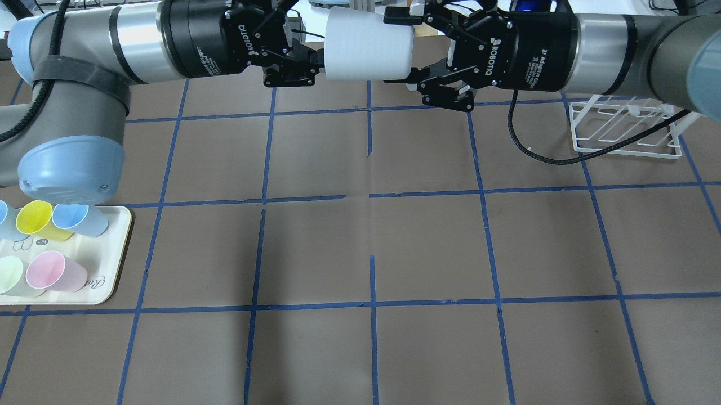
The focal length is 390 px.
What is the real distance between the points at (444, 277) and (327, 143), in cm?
41.4
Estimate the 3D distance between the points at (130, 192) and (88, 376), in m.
0.395
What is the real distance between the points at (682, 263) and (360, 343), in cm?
66.2
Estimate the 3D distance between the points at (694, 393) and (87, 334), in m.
1.145
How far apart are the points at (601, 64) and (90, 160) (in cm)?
46.7
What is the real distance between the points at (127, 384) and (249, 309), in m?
0.258
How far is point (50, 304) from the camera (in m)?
0.815
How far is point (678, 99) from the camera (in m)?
0.321
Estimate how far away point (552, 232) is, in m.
0.829
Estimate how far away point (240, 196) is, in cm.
90.3
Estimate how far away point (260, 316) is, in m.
0.788
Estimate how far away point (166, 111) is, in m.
1.019
